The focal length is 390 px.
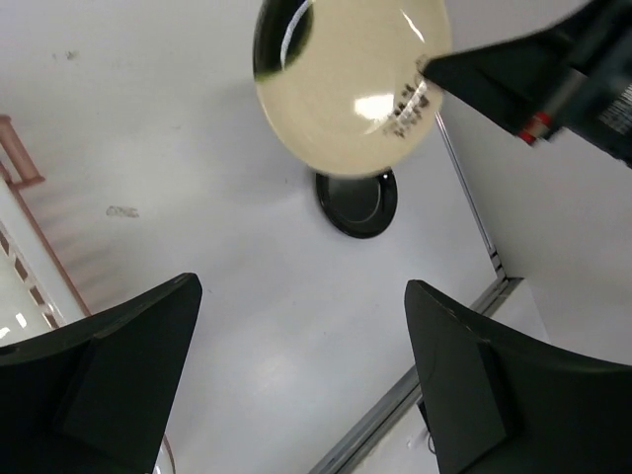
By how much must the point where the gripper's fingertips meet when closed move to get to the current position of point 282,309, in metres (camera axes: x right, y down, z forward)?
(-0.036, 0.071, 0.346)

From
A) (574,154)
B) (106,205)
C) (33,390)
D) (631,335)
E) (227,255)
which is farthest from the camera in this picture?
(631,335)

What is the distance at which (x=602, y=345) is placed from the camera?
744 mm

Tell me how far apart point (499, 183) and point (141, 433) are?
780mm

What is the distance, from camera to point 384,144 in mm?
293

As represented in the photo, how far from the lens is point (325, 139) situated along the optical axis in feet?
0.909

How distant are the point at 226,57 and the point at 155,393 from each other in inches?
18.76

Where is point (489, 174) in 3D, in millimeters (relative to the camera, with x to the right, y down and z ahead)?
(340, -130, 757)

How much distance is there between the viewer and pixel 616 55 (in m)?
0.226

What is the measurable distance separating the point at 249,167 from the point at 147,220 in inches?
5.60

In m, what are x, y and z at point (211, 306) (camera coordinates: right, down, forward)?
(-0.120, 0.076, 0.446)

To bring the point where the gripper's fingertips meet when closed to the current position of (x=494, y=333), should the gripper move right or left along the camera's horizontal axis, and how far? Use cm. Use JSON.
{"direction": "right", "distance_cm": 4.7}

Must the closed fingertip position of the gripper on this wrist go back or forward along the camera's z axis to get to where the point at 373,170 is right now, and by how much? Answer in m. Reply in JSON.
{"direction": "forward", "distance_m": 0.137}

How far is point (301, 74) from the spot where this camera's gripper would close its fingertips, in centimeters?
16.7

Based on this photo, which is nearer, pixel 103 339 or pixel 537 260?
pixel 103 339

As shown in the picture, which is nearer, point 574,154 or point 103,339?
point 103,339

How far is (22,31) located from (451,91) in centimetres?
40.8

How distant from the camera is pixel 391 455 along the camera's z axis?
1.820 ft

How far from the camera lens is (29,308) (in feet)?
1.113

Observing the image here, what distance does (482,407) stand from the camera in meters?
0.078

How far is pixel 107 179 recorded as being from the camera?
0.401 metres

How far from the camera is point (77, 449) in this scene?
0.077 m

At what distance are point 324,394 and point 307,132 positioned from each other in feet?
1.221

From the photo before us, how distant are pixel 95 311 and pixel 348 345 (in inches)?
12.58

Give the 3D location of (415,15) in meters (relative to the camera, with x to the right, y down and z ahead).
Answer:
(0.072, -0.162, 0.277)

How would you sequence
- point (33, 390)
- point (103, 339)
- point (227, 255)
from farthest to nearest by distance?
point (227, 255) > point (103, 339) > point (33, 390)

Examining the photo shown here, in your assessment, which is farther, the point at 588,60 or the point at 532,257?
the point at 532,257
